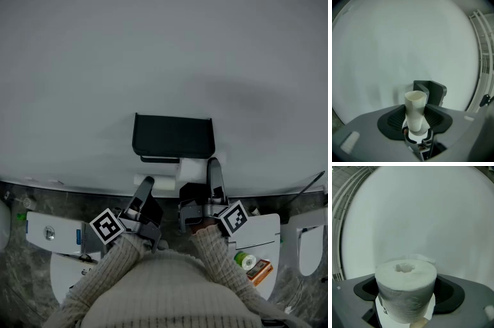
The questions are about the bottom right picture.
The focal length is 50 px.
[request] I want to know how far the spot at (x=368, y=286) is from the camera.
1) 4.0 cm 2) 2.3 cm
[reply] 1)
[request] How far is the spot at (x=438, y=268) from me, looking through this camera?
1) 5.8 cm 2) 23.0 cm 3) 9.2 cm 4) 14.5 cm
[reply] 4)
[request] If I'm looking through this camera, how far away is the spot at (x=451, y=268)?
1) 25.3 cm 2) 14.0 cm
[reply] 2)
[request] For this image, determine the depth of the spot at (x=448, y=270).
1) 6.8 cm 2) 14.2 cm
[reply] 2)
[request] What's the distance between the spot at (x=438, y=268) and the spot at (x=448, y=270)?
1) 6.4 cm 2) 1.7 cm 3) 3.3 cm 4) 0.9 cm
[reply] 3)
